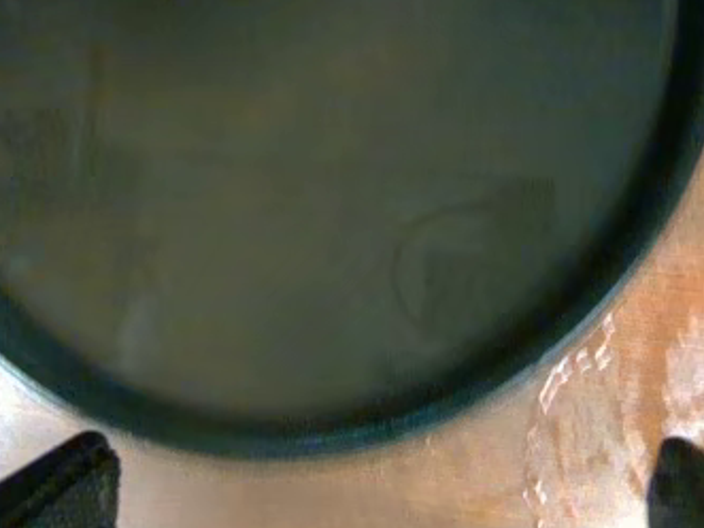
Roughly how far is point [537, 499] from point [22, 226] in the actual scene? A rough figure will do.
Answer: About 0.25 metres.
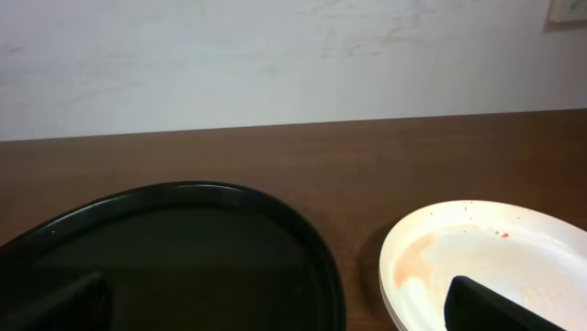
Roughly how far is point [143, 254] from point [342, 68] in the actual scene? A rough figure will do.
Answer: About 0.42 metres.
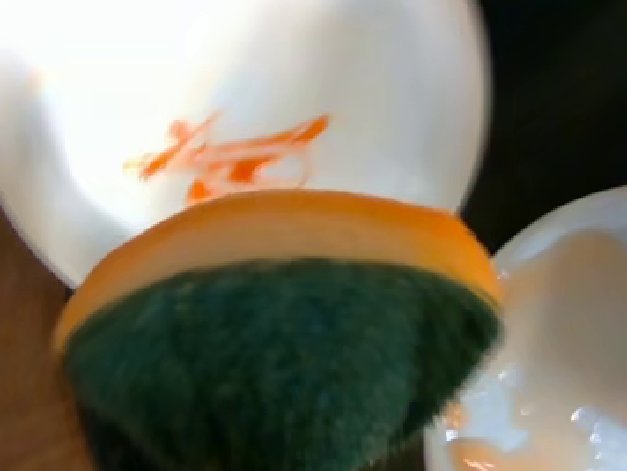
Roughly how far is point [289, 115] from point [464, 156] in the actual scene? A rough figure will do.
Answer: About 0.07 metres.
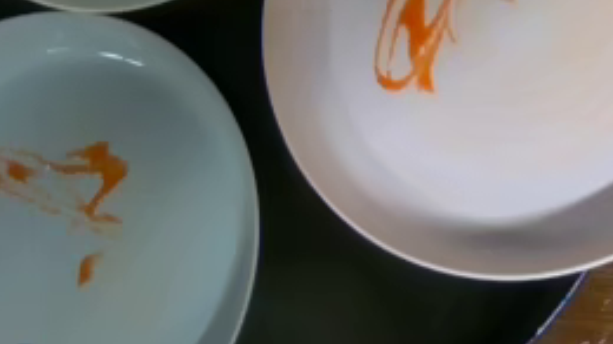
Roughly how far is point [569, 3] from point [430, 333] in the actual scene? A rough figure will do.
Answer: About 0.13 metres.
